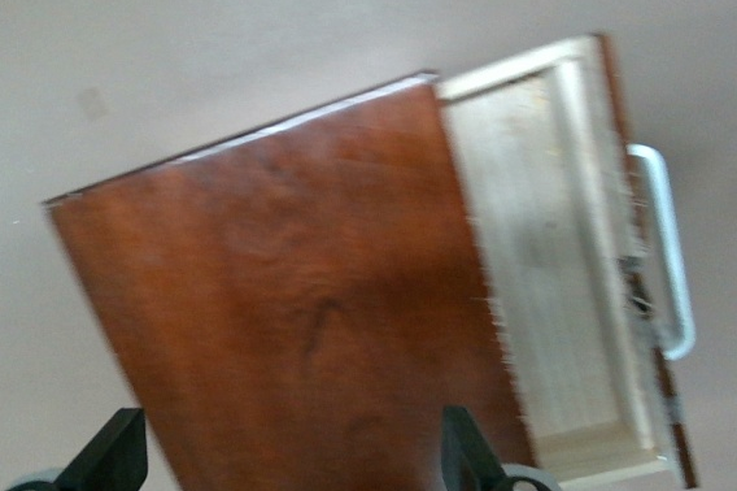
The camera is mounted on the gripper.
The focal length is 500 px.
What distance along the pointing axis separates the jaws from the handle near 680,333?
7.9 inches.
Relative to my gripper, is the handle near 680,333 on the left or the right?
Right.
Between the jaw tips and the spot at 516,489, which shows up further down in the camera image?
The spot at 516,489.
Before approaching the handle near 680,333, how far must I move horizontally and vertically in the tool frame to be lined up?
10.7 inches to the right, 1.3 inches down.
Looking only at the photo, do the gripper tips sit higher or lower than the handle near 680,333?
Lower.
